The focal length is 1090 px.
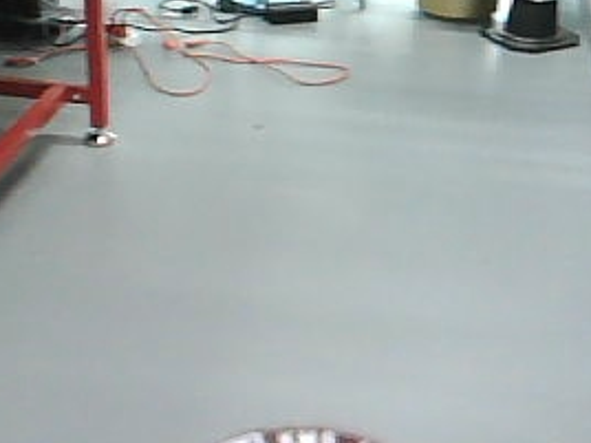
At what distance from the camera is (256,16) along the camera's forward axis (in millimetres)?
3629

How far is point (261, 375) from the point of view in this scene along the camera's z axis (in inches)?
74.40

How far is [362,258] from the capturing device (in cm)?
225.4

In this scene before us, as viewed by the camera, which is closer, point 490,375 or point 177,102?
point 490,375

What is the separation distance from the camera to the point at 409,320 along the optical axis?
2056mm

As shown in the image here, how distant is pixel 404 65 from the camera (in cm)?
329.3

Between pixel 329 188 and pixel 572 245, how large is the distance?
0.57 metres

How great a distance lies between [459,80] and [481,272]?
110.2 centimetres

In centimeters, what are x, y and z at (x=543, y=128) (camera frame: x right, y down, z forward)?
(65.4, -24.5, 288.3)

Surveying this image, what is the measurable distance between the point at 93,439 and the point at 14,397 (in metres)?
0.17

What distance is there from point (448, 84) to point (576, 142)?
48.1 centimetres

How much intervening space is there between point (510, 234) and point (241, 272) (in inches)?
23.88

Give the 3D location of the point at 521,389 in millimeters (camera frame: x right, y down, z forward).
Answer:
(390, 291, 1884)

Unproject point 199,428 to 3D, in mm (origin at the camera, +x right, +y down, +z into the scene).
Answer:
(-156, 336, 1761)

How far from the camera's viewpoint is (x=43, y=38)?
3.28 meters

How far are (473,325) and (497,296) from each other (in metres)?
0.12

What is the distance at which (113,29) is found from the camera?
333.9 cm

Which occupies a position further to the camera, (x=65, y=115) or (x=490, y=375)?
(x=65, y=115)

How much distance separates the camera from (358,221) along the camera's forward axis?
7.866ft

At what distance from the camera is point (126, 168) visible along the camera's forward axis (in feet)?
8.52

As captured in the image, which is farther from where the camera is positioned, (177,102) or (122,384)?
(177,102)
